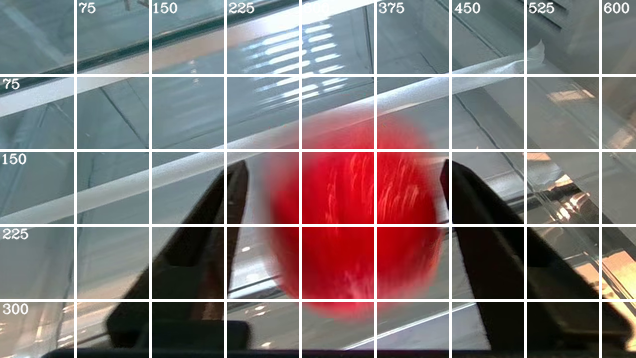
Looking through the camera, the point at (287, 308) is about 28.5 cm away.
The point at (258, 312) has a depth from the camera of 28.6 cm.
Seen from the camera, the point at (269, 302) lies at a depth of 29.0 cm.
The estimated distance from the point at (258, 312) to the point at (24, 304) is 19.4 cm.
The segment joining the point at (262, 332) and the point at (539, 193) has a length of 27.5 cm.
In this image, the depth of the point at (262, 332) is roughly 27.8 cm.
